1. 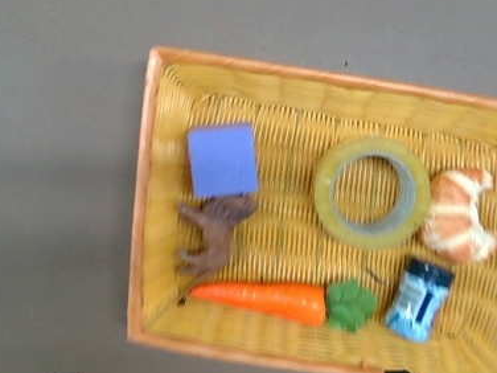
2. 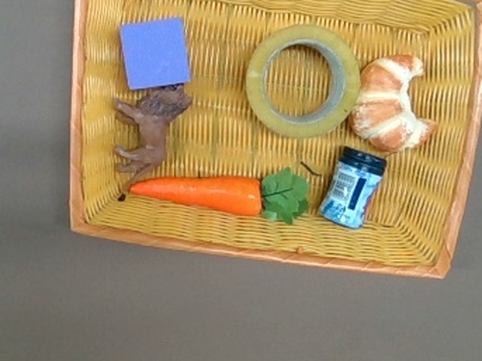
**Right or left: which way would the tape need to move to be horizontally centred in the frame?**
Left.

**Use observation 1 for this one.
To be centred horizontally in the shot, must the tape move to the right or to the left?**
Left.

